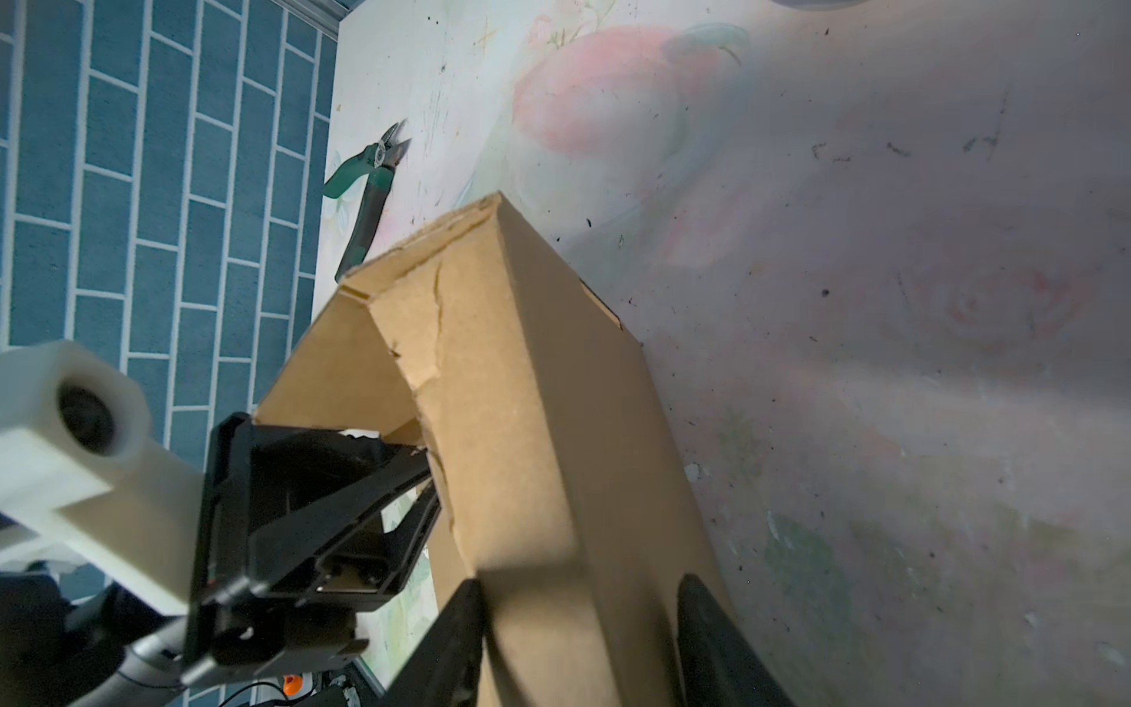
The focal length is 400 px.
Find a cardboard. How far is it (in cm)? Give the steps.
Location: (461, 349)
Edge pixels: (357, 268), (678, 671)
Span in pixels = √((678 − 357)² + (671 − 268)²) = 515 px
Actual span ≈ 12.6 cm
Distance = focal length × actual span / span in pixels = 400 × 12.6 / 515 = 9.8 cm
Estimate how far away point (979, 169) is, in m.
0.15
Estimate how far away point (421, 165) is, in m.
0.40
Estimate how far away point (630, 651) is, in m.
0.08
